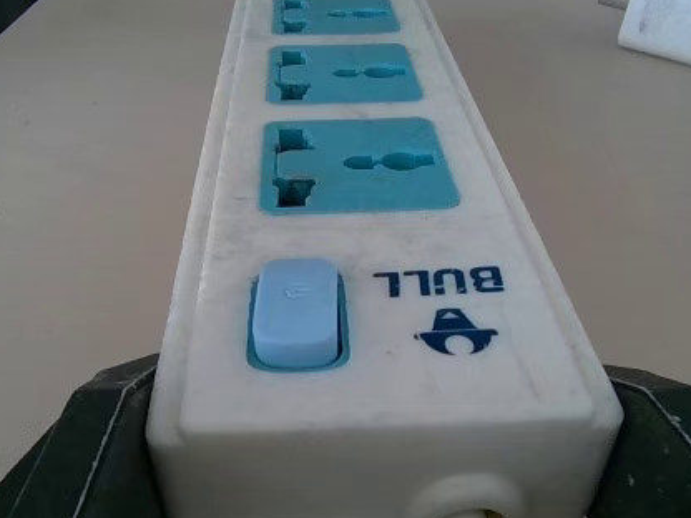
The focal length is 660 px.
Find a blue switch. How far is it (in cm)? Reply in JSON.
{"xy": [298, 304], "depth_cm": 8.2}
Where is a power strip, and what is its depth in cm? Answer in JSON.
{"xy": [379, 364], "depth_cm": 7.9}
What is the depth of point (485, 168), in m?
0.110
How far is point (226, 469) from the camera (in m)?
0.075
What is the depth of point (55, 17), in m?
0.295
